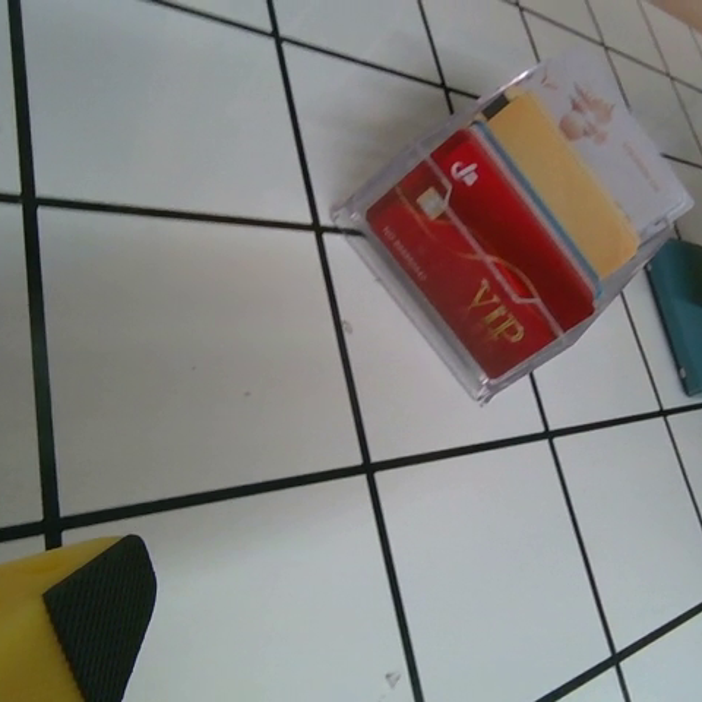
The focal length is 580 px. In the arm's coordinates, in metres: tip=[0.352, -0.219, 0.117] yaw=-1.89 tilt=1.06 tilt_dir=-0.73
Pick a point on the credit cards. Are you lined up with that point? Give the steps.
Credit cards: pixel (492, 256)
Where the gripper would land if lowered vertically: (225, 601)
Error right in the image ≈ 0.074 m
Error up in the image ≈ 0.130 m
Image right, in the arm's axes = (cos(yaw), sin(yaw)) = (cos(-1.89), sin(-1.89)) = (-0.314, -0.949)
Image up, in the arm's axes = (-sin(yaw), cos(yaw)) = (0.949, -0.314)
Move = error right · image right + error up · image up = 0.074 · (-0.314, -0.949) + 0.130 · (0.949, -0.314) = (0.100, -0.111) m
New position = tip + move = (0.352, -0.219) + (0.100, -0.111) = (0.452, -0.330) m
Distance to move = √(0.100² + (-0.111)²) = 0.149 m
Lined up (within 0.02 m)? 0.149 ≥ 0.02, so no
